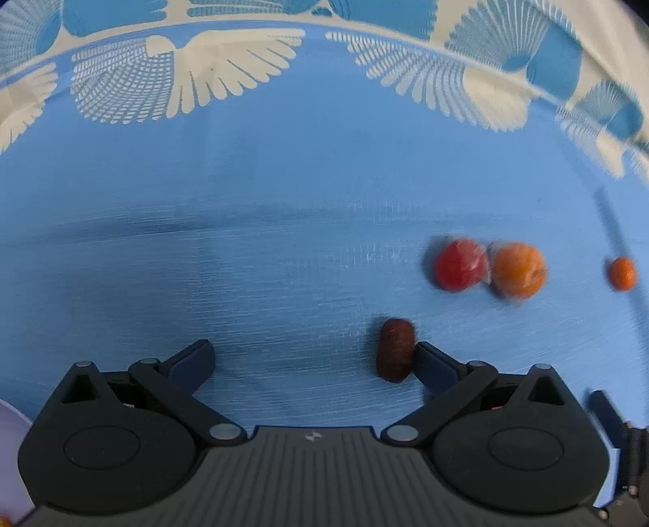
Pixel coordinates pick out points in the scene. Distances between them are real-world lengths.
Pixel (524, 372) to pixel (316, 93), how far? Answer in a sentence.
The estimated distance from pixel (316, 93) to pixel (524, 372) is 259 mm.
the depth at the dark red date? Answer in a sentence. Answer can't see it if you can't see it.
Measured from the camera, the dark red date is 140 mm away.
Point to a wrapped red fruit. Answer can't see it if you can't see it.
(460, 265)
